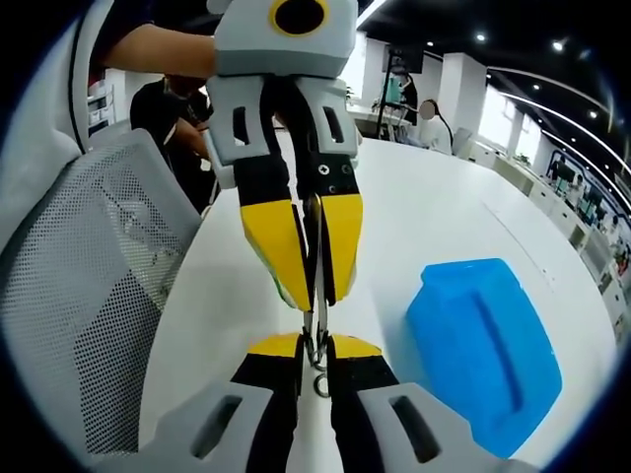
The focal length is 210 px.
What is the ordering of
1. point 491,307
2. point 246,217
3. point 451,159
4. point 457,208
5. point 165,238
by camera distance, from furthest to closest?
point 451,159, point 457,208, point 165,238, point 491,307, point 246,217

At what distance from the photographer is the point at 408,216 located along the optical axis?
29.8 cm

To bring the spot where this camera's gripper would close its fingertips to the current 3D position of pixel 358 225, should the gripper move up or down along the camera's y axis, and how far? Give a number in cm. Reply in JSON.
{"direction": "up", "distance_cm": 6.9}

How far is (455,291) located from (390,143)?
0.685 metres

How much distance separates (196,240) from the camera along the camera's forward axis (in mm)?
222

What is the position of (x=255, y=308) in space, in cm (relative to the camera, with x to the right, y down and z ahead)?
(-5.2, 5.7, 16.6)

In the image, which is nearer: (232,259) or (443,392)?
(443,392)

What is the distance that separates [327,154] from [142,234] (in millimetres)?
230

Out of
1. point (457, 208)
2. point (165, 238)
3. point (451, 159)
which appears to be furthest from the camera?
point (451, 159)

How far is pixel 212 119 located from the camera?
0.078m

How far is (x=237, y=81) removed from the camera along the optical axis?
0.082 meters

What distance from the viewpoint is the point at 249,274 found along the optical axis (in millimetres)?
194

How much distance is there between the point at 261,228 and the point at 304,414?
4.87 inches

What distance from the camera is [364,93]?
3.236 metres

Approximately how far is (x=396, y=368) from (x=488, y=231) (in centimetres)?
33.0

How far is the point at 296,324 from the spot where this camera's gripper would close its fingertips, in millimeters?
39

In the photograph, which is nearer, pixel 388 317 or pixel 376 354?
pixel 376 354

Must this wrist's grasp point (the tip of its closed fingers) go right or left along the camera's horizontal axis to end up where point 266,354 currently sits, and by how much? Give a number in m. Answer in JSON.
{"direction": "left", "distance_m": 0.026}

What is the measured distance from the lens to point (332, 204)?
0.088m

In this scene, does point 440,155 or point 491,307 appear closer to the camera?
point 491,307

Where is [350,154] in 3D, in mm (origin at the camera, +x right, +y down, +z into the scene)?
(17, -44, 97)

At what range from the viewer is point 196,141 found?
0.601m

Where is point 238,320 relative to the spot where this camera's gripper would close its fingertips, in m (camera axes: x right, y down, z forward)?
(-0.069, 0.004, 0.030)

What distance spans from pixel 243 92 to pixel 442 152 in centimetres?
232.5

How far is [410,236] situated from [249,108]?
24.3cm

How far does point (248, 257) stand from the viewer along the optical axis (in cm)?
21.1

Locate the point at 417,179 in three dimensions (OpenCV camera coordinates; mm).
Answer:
(231, -142, 426)
